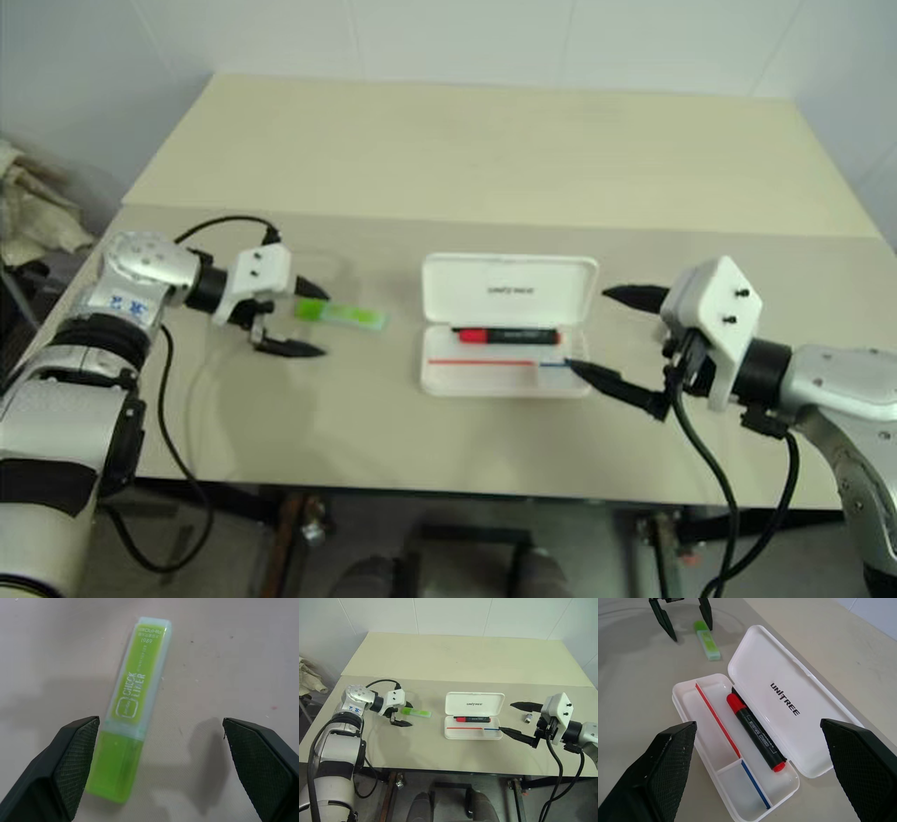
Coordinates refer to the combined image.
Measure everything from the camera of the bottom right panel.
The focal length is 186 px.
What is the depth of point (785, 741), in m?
0.259
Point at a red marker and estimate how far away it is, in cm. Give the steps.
Position in the image: (755, 734)
Opposite edges: (728, 695), (782, 769)
Span in the image = √((782 − 728)² + (769 − 695)²) = 92 px
Real span ≈ 12.9 cm
Depth = focal length × real span / span in the image = 186 × 12.9 / 92 = 26.1 cm
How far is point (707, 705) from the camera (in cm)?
27.8
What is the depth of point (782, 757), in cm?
24.0
